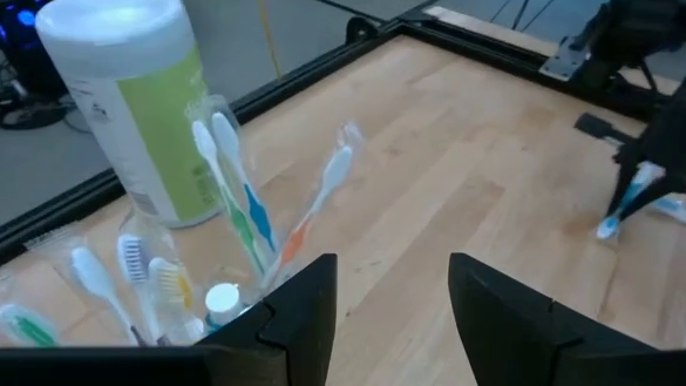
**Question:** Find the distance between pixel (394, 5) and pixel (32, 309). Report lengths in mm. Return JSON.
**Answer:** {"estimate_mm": 3234}

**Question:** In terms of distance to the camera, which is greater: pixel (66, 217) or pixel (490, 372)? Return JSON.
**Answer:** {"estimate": "pixel (66, 217)"}

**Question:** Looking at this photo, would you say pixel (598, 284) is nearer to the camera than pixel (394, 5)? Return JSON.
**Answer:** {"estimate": true}

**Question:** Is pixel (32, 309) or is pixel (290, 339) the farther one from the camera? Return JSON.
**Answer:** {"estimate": "pixel (32, 309)"}

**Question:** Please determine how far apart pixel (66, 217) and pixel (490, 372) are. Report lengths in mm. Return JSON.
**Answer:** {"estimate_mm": 473}

